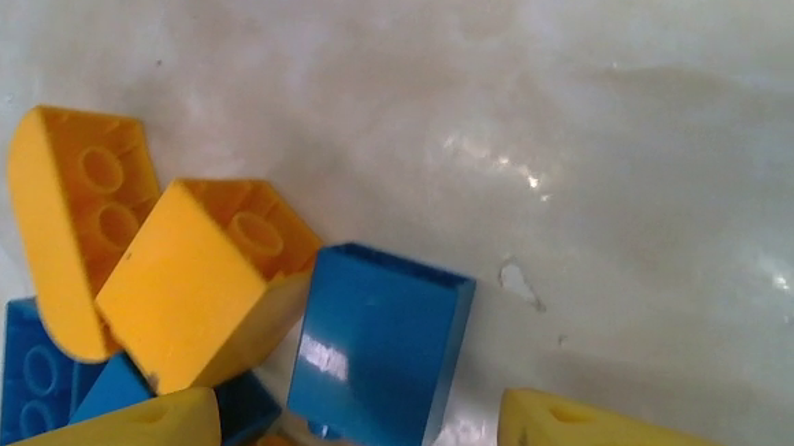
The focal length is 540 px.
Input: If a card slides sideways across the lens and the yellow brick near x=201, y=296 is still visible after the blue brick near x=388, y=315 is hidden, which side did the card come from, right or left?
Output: right
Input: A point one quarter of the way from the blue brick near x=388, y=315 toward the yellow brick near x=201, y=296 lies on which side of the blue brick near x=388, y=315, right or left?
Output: left
